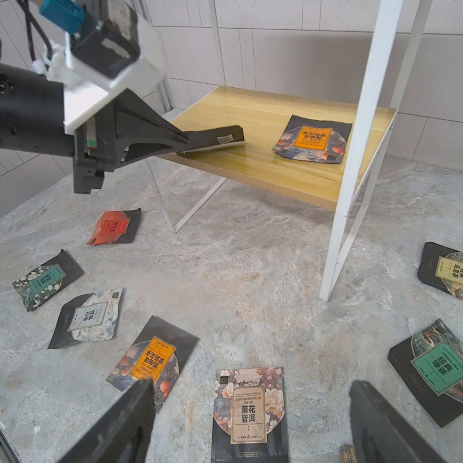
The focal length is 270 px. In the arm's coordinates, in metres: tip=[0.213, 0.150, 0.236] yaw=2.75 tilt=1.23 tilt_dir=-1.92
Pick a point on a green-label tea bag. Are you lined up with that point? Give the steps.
Green-label tea bag: pixel (218, 136)
Spot straight below the gripper: below the picture
Error right in the picture ≈ -0.046 m
Error up in the picture ≈ 0.274 m
Picture right, in the arm's axes = (cos(yaw), sin(yaw)) = (cos(2.75), sin(2.75)) = (-0.924, 0.382)
Picture up, in the arm's axes = (-sin(yaw), cos(yaw)) = (-0.382, -0.924)
Move = error right × picture right + error up × picture up = -0.046 × (-0.924, 0.382) + 0.274 × (-0.382, -0.924) = (-0.062, -0.271) m
New position = tip + move = (0.213, 0.150) + (-0.062, -0.271) = (0.151, -0.121) m
Distance to move = √((-0.062)² + (-0.271)²) = 0.278 m
Lined up (within 0.02 m)? 0.278 ≥ 0.02, so no
